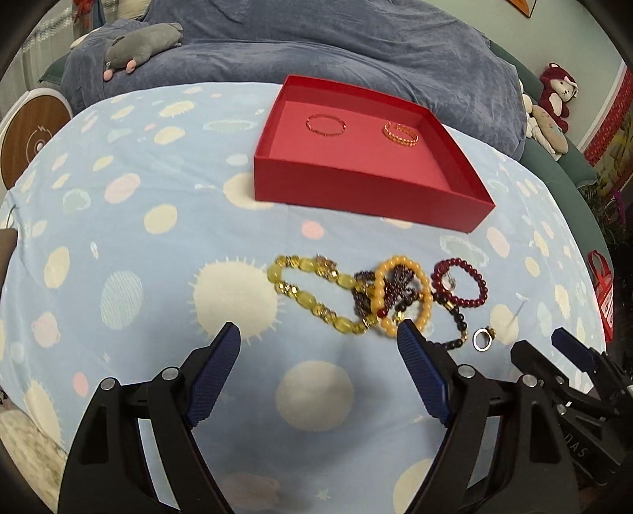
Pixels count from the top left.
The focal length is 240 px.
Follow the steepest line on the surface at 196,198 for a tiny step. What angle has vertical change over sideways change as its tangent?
Approximately 0 degrees
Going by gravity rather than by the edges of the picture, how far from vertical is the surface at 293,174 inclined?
Approximately 1 degree
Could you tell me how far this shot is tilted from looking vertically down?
Approximately 33 degrees
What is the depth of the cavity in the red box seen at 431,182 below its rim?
Approximately 4.8 centimeters
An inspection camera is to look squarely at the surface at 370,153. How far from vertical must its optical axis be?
Approximately 0 degrees
